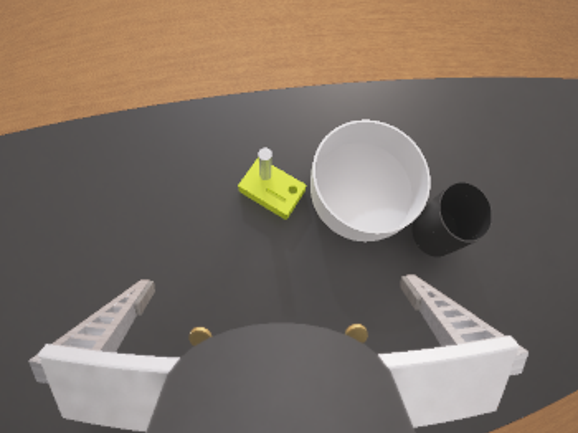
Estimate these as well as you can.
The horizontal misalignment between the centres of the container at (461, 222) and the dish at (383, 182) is 11.3 centimetres.
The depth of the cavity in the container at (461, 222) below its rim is 8.7 centimetres.
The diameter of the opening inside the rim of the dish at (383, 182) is 13.9 centimetres.
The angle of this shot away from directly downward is 17°.
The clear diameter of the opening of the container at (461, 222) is 6.8 centimetres.
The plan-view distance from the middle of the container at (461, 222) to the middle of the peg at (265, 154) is 23.4 centimetres.
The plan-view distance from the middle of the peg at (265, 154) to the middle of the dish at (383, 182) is 12.7 centimetres.
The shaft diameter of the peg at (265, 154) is 1.5 centimetres.
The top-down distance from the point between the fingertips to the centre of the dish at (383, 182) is 19.7 centimetres.
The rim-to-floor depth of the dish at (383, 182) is 5.2 centimetres.
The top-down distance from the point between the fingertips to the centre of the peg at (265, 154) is 16.7 centimetres.
